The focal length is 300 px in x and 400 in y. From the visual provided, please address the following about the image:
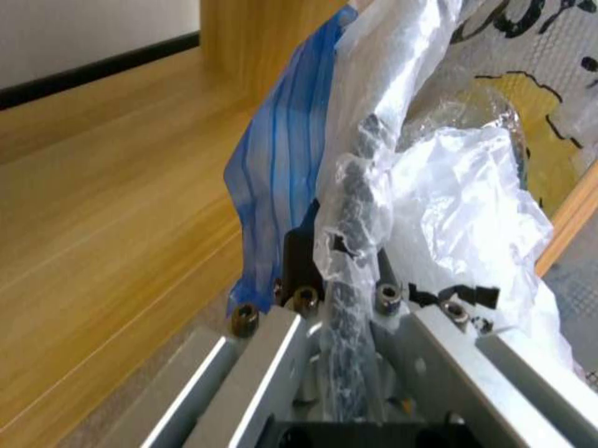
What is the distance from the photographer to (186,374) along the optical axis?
7.5 cm

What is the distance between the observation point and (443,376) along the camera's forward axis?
0.246 ft

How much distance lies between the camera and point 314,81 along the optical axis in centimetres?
13.8

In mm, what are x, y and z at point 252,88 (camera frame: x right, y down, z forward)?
(-98, -222, 661)

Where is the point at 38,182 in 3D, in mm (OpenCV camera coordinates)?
(-373, -46, 436)

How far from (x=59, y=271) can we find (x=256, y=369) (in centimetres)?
41.4

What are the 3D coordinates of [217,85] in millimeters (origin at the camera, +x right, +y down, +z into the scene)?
(-173, -226, 661)

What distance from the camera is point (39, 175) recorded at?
44.3 cm

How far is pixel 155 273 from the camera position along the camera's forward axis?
0.401 metres

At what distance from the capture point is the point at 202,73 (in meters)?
0.671

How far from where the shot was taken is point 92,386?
352 millimetres

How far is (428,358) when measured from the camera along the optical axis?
0.262 ft

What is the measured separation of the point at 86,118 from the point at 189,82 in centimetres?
20.3

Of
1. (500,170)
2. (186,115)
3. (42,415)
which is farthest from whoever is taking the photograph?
(186,115)

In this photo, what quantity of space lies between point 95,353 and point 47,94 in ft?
1.465

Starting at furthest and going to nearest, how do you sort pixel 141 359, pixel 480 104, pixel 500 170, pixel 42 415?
pixel 141 359 > pixel 42 415 > pixel 480 104 > pixel 500 170

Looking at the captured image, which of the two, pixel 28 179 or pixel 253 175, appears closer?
pixel 253 175

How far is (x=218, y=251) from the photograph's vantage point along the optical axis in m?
0.443

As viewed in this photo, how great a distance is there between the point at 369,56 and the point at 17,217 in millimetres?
495

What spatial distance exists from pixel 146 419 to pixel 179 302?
0.373 metres

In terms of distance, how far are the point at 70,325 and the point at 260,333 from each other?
14.43 inches

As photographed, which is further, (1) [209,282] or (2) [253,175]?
(1) [209,282]

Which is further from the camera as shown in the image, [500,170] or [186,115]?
[186,115]
